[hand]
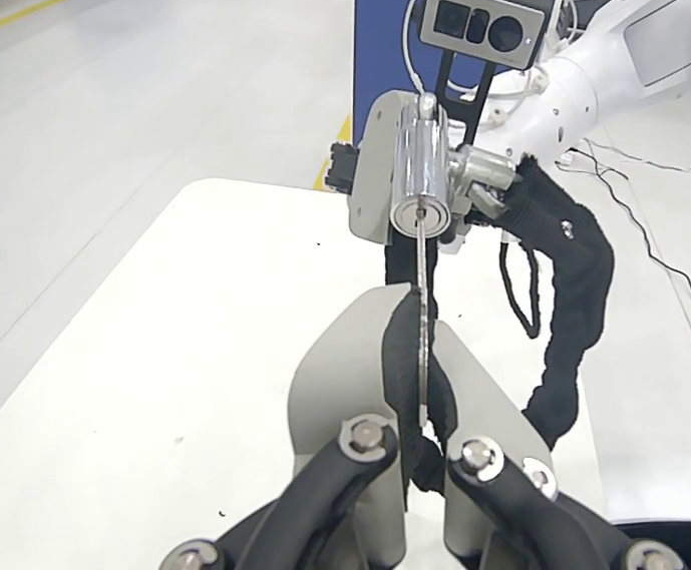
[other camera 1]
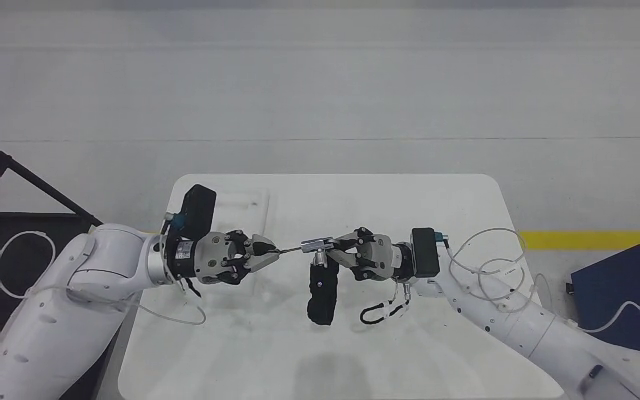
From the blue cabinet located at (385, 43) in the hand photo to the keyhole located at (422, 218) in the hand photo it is 1.10 meters.
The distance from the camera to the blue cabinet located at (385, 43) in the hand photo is 1.11 meters.
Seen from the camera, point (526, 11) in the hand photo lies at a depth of 0.24 meters.
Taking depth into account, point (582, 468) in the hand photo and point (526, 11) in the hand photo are 0.40 meters apart.
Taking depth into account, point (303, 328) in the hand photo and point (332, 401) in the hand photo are 0.48 meters apart.
